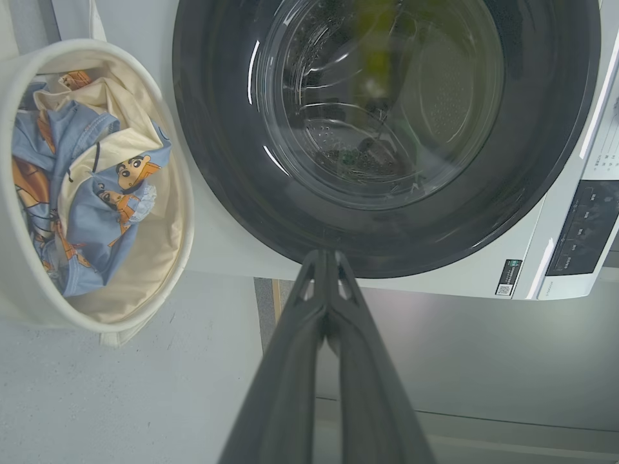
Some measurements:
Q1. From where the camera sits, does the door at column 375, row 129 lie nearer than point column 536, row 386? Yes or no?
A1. yes

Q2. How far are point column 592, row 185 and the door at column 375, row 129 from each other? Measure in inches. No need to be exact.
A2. about 12 inches

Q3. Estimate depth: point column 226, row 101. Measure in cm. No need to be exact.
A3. about 41 centimetres

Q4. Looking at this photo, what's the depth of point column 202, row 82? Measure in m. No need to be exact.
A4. about 0.40 metres

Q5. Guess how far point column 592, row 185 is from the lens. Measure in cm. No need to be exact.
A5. about 38 centimetres

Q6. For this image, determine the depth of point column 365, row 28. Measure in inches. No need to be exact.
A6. about 15 inches

